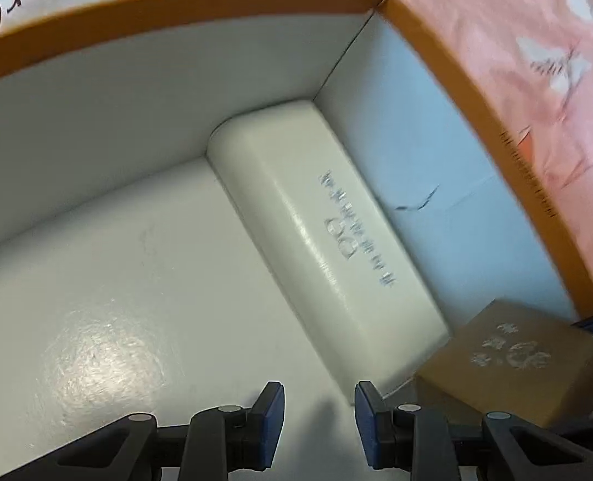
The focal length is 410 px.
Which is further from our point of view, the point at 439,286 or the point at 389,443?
the point at 439,286

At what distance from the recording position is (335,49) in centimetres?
16.2

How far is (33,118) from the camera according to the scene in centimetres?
10.2

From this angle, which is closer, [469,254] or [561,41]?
[469,254]

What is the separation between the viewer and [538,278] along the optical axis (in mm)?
142

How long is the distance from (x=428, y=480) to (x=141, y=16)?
0.132 metres

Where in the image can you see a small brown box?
[516, 356]

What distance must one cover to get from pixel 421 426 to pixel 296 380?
90 millimetres

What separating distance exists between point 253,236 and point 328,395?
0.078m

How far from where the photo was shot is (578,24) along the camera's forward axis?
34.9 centimetres

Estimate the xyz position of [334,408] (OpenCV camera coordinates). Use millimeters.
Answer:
(16, 74, 168)

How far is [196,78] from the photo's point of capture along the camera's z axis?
0.137 meters

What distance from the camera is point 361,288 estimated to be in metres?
0.168

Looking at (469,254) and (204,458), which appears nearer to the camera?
(204,458)

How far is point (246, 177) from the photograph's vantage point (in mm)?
173

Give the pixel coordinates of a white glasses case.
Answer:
(330,240)

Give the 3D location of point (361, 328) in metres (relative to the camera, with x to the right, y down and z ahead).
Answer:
(0.026, 0.036, 0.162)

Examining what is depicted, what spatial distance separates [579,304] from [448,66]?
106mm

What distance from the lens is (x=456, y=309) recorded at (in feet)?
0.591
